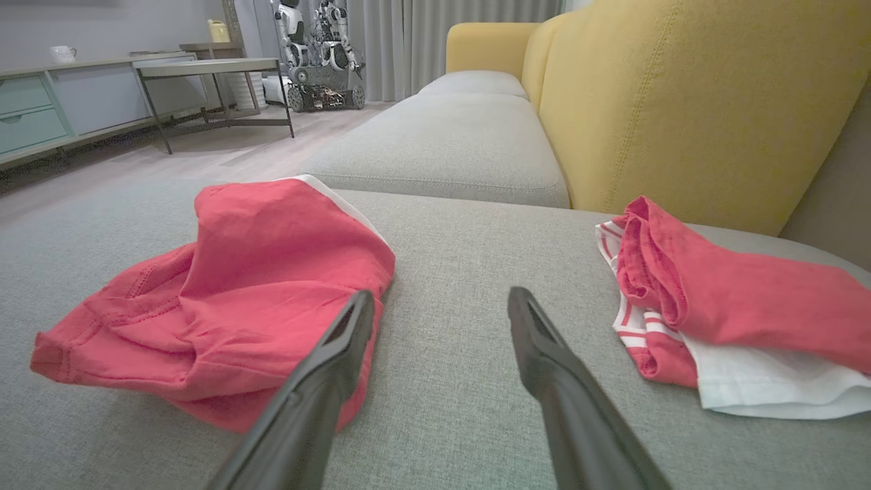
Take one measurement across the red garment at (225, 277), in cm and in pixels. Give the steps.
Real size ≈ 14.2 cm
Endpoints: (187, 412), (252, 183)
Apparent size = √((252 - 187)² + (412 - 183)²) = 238 px
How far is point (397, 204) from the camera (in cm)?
41.9
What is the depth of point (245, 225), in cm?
20.6
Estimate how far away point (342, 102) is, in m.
3.116
